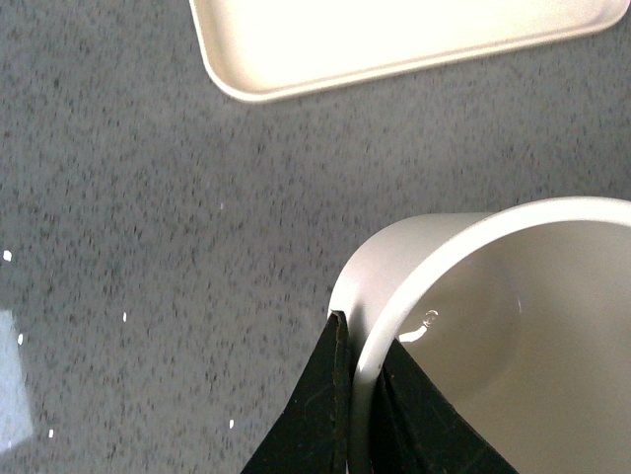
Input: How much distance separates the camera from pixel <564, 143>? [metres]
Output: 0.27
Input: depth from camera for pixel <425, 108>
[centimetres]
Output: 27
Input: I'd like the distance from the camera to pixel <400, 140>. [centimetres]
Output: 26
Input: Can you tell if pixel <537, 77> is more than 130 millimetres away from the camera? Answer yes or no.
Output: Yes
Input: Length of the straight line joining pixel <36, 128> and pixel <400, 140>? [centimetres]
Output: 23
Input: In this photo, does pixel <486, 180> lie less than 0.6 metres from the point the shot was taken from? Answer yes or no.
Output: Yes
